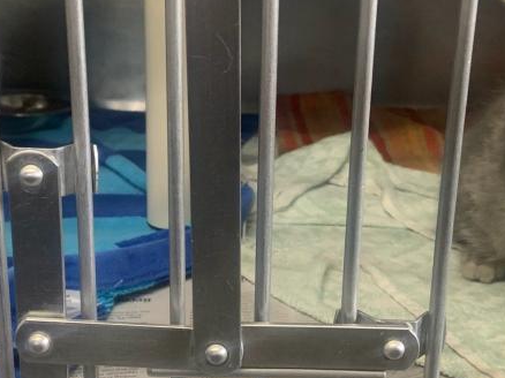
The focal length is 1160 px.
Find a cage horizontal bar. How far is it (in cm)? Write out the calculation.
Pixel: (179, 345)
Opposite edges: (16, 341), (417, 348)
Size in pixels = √((417 - 16)² + (348 - 341)²) = 401 px
Physical size ≈ 15.8 cm
Depth = focal length · physical size / size in pixels = 1160 · 15.8 / 401 = 45.7 cm
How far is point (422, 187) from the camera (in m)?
0.838
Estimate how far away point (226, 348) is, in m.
0.455
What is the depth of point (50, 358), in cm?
45.5
